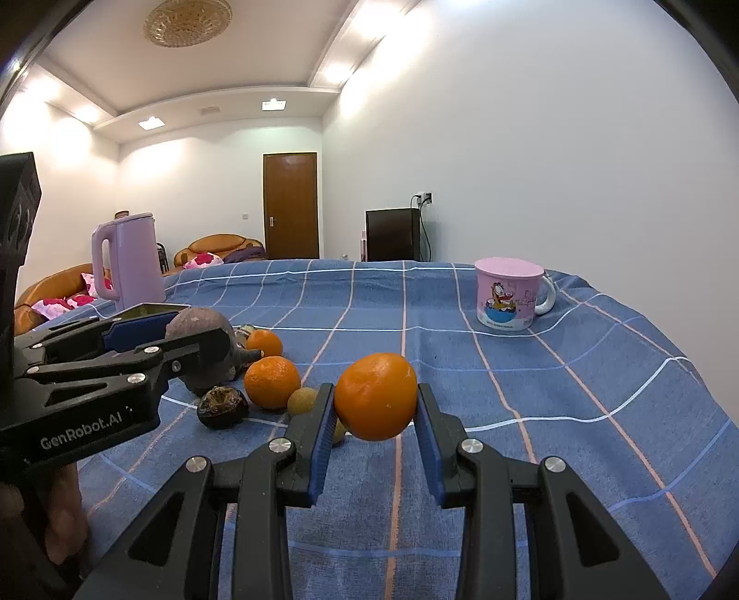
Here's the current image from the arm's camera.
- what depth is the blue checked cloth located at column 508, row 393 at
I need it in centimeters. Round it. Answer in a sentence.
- The blue checked cloth located at column 508, row 393 lies at roughly 22 centimeters from the camera.
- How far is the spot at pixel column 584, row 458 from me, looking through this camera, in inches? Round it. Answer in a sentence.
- The distance from the camera to the spot at pixel column 584, row 458 is 5 inches.
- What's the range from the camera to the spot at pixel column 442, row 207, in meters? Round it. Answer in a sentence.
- The camera is separated from the spot at pixel column 442, row 207 by 1.57 meters.
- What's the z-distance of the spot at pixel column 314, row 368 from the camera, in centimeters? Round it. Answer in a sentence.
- The spot at pixel column 314, row 368 is at a depth of 27 centimeters.
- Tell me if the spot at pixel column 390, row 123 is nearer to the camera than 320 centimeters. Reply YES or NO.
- YES
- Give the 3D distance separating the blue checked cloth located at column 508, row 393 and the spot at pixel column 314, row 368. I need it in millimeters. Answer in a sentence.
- The direct distance between the blue checked cloth located at column 508, row 393 and the spot at pixel column 314, row 368 works out to 181 millimeters.
